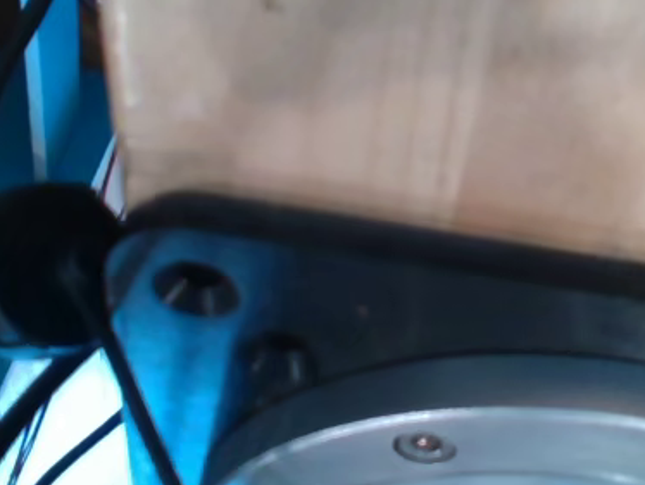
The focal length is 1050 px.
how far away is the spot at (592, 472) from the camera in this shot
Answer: 14.1 centimetres
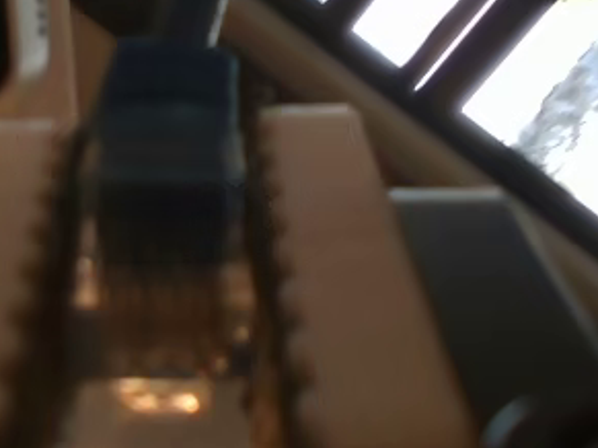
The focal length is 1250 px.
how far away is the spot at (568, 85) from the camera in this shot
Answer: 273.7 centimetres
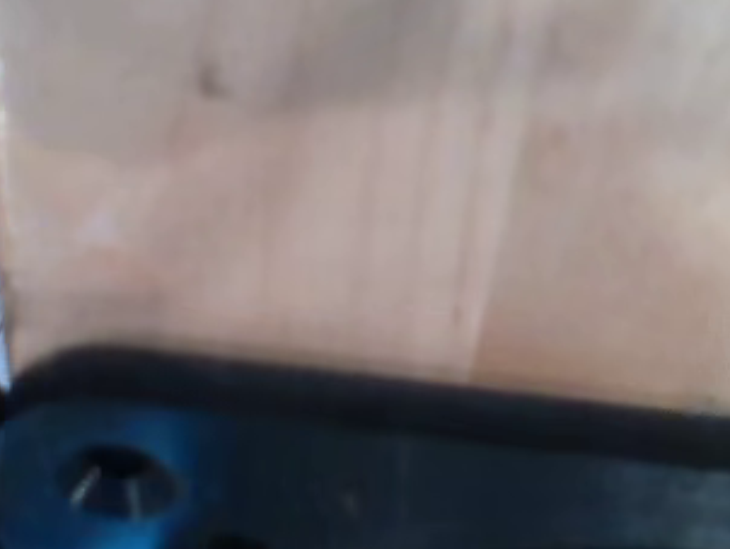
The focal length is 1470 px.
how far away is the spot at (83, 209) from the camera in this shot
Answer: 12.4 centimetres
